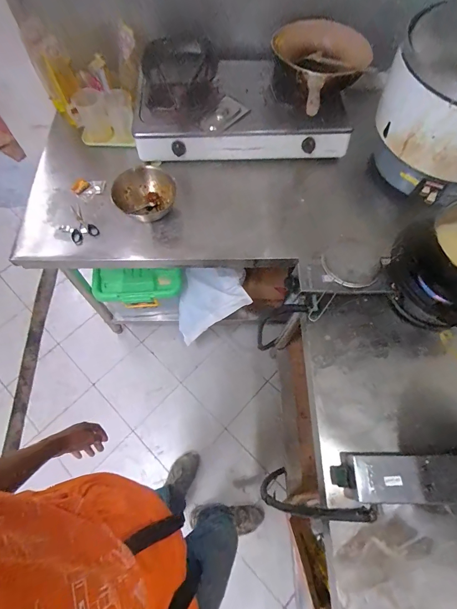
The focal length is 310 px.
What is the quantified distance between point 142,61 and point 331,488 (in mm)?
1348

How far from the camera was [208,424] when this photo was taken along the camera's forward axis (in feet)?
4.826

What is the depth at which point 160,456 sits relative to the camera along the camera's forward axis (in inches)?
54.96

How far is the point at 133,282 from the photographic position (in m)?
1.230

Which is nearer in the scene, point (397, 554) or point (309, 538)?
point (397, 554)

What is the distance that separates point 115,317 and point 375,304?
45.29 inches

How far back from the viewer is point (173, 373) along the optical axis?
157.3 cm

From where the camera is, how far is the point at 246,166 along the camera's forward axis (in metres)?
1.101

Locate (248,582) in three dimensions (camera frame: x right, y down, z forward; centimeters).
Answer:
(8.1, 110.8, 125.4)

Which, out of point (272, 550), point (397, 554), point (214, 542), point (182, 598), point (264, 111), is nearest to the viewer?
point (182, 598)

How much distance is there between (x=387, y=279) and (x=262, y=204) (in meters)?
0.491

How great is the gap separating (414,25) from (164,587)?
1.329 metres

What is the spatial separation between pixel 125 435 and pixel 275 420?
677mm

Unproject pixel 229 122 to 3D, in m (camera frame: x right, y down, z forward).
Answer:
(0.003, -0.591, 1.021)

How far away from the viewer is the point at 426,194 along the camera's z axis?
93.7 cm

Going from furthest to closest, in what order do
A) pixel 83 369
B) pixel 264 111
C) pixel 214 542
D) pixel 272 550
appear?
pixel 83 369 → pixel 272 550 → pixel 264 111 → pixel 214 542

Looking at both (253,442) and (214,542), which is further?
(253,442)

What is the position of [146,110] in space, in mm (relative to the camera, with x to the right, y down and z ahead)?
(-245, -576, 935)

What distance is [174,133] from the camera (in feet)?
3.270

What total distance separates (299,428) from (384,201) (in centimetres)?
95.2

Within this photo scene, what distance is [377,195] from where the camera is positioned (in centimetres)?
101.9

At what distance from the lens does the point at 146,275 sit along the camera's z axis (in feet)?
4.004
